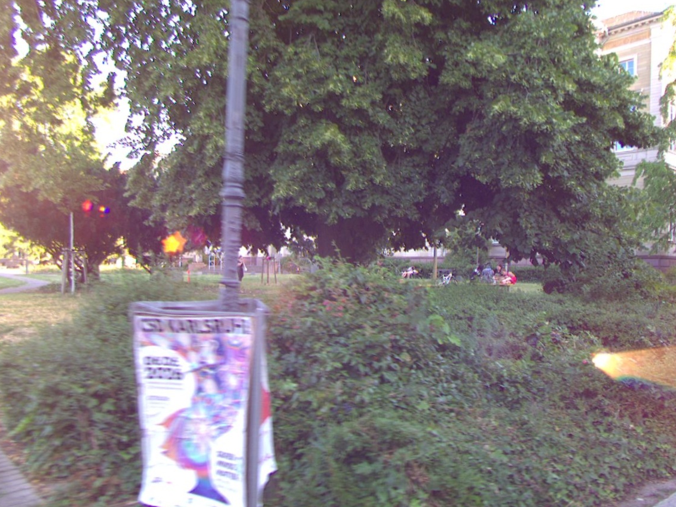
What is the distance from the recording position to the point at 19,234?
61.9 feet

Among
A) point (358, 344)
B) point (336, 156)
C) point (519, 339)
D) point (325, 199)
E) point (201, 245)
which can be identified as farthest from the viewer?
point (201, 245)

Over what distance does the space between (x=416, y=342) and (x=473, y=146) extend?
5239 millimetres

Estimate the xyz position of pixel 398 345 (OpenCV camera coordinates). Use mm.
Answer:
(473, 690, 4597)

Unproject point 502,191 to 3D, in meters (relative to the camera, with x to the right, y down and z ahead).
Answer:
(2.90, -1.05, 10.41)

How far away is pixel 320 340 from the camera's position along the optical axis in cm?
435

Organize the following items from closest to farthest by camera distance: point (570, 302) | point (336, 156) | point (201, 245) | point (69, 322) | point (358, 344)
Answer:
point (358, 344) < point (69, 322) < point (570, 302) < point (336, 156) < point (201, 245)

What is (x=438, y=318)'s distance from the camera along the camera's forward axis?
19.5ft

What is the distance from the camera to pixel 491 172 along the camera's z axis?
8932 mm

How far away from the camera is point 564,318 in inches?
293

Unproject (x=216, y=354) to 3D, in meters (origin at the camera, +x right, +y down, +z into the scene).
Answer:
(-0.97, 0.78, 4.75)

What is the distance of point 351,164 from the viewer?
9860 mm

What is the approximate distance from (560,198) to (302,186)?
4314 mm

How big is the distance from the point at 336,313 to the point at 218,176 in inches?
241

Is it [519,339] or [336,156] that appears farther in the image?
[336,156]

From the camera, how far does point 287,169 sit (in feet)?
32.6

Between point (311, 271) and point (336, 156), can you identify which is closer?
point (311, 271)

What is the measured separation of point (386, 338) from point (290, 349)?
2.46ft

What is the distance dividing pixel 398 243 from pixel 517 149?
771 centimetres

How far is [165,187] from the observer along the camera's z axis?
11.0 metres

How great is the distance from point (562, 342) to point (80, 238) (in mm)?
18866

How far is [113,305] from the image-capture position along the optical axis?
5.09m

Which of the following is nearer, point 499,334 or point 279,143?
point 499,334
